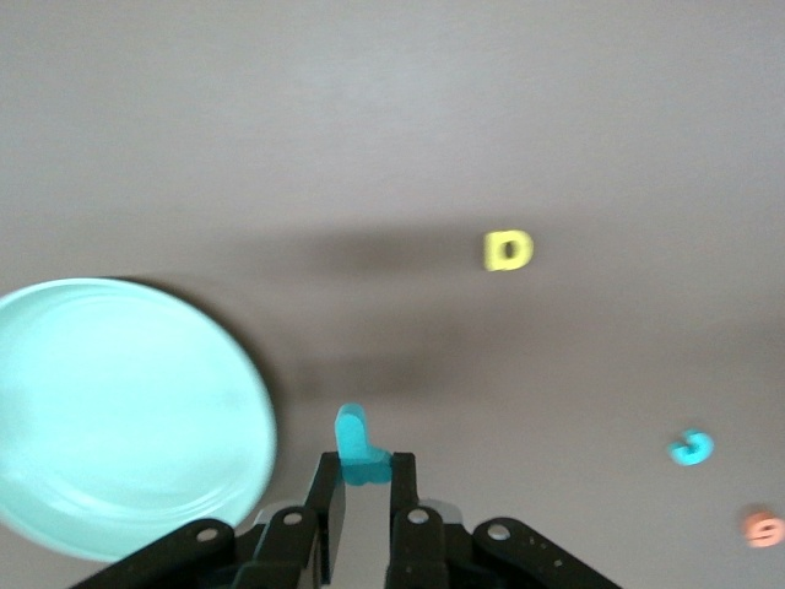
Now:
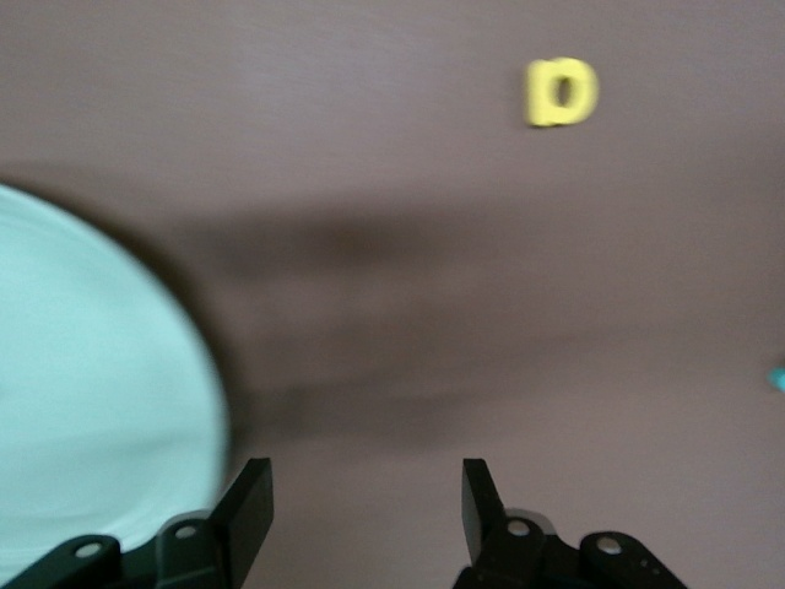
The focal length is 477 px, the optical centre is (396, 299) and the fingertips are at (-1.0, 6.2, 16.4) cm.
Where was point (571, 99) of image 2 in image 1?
[513, 255]
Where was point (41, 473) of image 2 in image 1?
[153, 458]
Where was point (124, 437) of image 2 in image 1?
[206, 437]
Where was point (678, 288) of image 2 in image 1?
[593, 378]
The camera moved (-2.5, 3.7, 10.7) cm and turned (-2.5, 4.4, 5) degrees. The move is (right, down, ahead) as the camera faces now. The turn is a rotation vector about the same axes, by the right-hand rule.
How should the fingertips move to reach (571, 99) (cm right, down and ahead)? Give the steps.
Same point in image 1: (513, 255)
Lens distortion: small
With the camera's turn undone = (513, 255) rotated by (2.5, -4.4, -5) degrees = (470, 226)
Disparity in y = 226 - 99 = 127 px
Pixels from centre = 226 - 299 = -73 px
Depth = (focal length · move down - pixels from centre · move ahead) / disparity = (477 · 3.7 - (-73) · 10.7) / 127 = (1764.9 - (-781.1)) / 127 = 2546 / 127 = 20.0 cm
Right of the camera = (x - centre x) · depth / focal length = (571 - 396) · 20.0 / 477 = 7.3 cm
Down from the camera = (y - centre y) · depth / focal length = (99 - 299) · 20.0 / 477 = -8.4 cm
From the fingertips = (right, down, depth) - fingertips = (7.3, -8.4, 20.0) - (-1.0, 6.2, 16.4) = (8.3, -14.6, 3.6) cm
Is that point where the fingertips would close? no
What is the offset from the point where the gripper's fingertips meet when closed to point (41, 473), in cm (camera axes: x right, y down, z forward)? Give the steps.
Same point in image 1: (153, 458)
Lens distortion: small
With the camera's turn undone = (153, 458) rotated by (2.5, -4.4, -5) degrees = (124, 464)
Disparity in x = 124 - 41 = 83 px
Pixels from centre = 124 - 396 = -272 px
Depth = (focal length · move right - pixels from centre · move ahead) / disparity = (477 · (-2.5) - (-272) · 10.7) / 83 = (-1192.5 - (-2910.4)) / 83 = 1717.9 / 83 = 20.7 cm
Right of the camera ≈ -15.6 cm
Down from the camera ≈ 7.6 cm
From the fingertips = (right, down, depth) - fingertips = (-15.6, 7.6, 20.7) - (-1.0, 6.2, 16.4) = (-14.6, 1.4, 4.3) cm
Is that point where the fingertips would close? no
